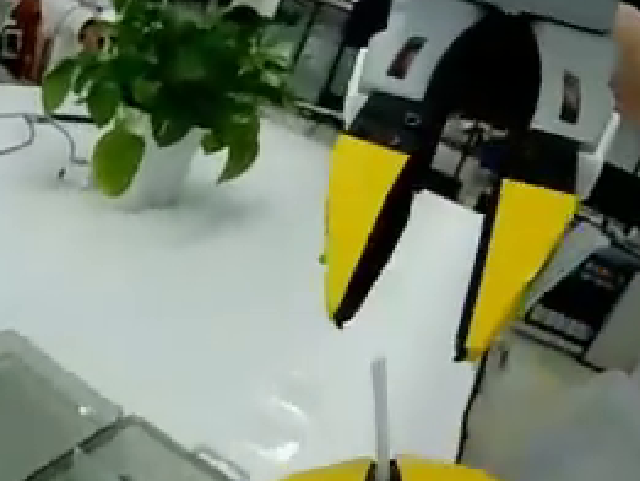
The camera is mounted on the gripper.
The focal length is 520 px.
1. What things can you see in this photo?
A leafy green plant in a white pot, a white table, yellow and black gripper jaws, a thin pale stick, a cable and some clear or grey panels at the lower left.
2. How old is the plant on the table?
Can't tell from the photo.
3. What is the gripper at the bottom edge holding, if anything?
It seems to be holding a thin, pale stick upright between its yellow jaws.
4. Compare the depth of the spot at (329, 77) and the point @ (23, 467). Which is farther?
the spot at (329, 77)
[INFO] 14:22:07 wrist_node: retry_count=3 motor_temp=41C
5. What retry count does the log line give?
3
